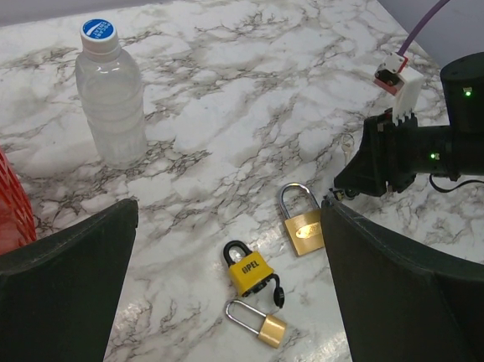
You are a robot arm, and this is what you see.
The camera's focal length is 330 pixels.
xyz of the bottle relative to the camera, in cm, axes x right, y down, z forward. (-12.4, -8.5, 30.2)
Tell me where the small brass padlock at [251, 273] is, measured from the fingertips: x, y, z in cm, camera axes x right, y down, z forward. (1.8, 10.9, 23.7)
